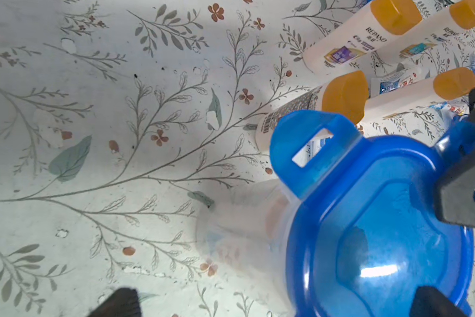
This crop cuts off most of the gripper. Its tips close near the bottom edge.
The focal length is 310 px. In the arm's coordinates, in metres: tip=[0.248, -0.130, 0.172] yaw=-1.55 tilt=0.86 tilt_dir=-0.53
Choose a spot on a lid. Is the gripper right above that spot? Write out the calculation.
Lid: pixel (393, 9)
Spot straight below the gripper: (168, 248)
Gap right in the picture ≈ 0.139 m
Gap up in the picture ≈ 0.171 m
Picture right, in the arm's axes = (cos(yaw), sin(yaw)) = (cos(-1.55), sin(-1.55)) = (0.021, -1.000)
Picture up, in the arm's axes = (-sin(yaw), cos(yaw)) = (1.000, 0.021)
Move = gap right × picture right + gap up × picture up = 0.139 × (0.021, -1.000) + 0.171 × (1.000, 0.021) = (0.174, -0.135) m
New position = tip + move = (0.248, -0.130) + (0.174, -0.135) = (0.422, -0.265) m
Length of the move = √(0.174² + (-0.135)²) = 0.220 m
Lined up (within 0.02 m)? 0.220 ≥ 0.02, so no
